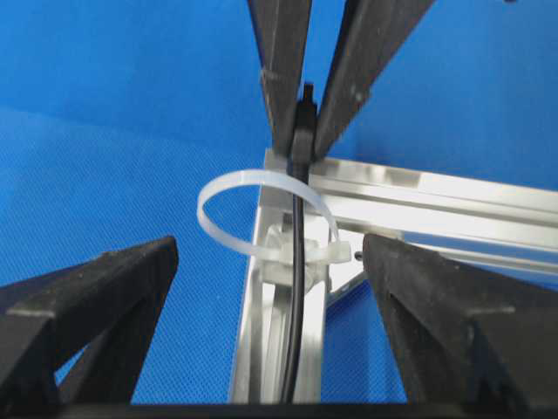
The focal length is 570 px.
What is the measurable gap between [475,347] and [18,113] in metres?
0.239

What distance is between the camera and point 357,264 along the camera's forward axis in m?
0.211

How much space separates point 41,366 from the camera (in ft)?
0.271

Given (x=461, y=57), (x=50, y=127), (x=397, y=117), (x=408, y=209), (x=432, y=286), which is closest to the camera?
(x=432, y=286)

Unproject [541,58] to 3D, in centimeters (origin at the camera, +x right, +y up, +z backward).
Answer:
(14.8, 8.9, -31.5)

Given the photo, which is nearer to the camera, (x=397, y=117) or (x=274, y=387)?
(x=274, y=387)

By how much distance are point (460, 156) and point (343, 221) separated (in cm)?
9.2

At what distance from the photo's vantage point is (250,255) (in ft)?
0.641

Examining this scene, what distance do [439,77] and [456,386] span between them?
0.217 meters

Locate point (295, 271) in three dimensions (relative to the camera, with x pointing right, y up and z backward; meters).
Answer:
(0.006, -0.017, -0.181)

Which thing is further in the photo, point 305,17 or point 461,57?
point 461,57

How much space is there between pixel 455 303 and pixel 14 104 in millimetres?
236

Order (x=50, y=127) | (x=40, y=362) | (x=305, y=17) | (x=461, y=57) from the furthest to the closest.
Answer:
(x=461, y=57) → (x=50, y=127) → (x=305, y=17) → (x=40, y=362)

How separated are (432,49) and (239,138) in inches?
4.87

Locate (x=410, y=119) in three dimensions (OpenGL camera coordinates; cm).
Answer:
(6.7, 4.9, -28.3)

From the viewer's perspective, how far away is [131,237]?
23.5 centimetres

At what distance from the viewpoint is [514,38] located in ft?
1.052

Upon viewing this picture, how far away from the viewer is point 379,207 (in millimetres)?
219

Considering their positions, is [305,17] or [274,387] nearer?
[305,17]

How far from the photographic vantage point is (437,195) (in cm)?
22.3

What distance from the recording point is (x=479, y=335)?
0.086 metres

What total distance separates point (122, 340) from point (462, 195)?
0.150m

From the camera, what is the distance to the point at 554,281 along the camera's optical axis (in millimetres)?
237
